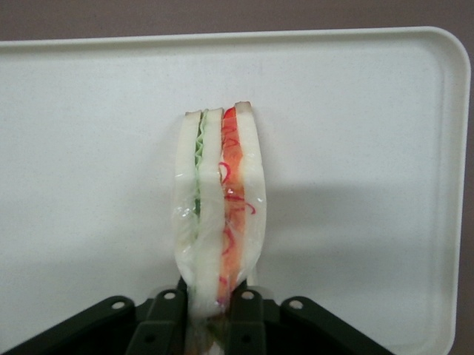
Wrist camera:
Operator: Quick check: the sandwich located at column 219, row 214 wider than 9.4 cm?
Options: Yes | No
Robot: No
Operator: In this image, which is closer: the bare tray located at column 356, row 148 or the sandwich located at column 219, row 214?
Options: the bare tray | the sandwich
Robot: the sandwich
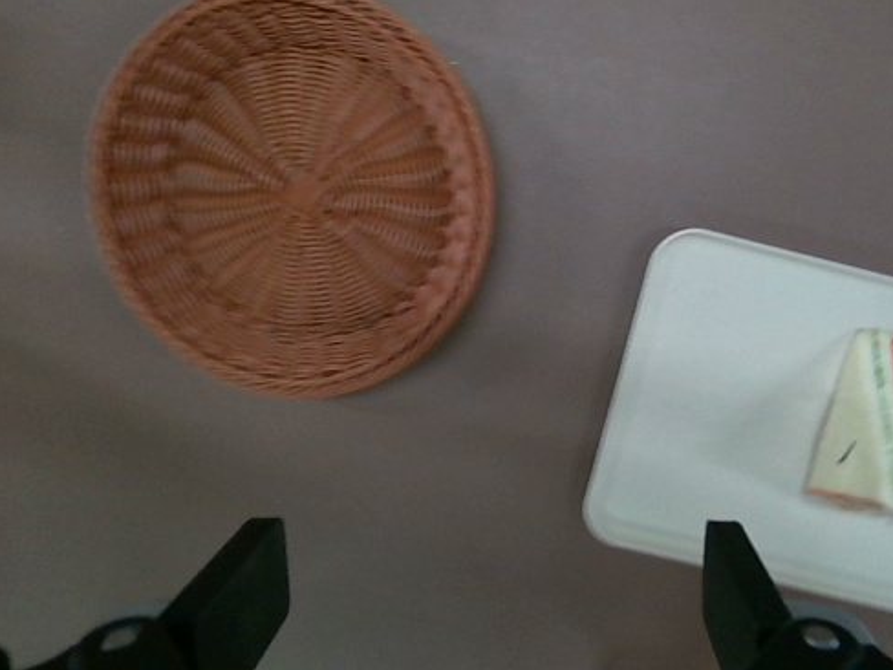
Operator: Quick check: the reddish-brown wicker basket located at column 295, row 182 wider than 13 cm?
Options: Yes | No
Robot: Yes
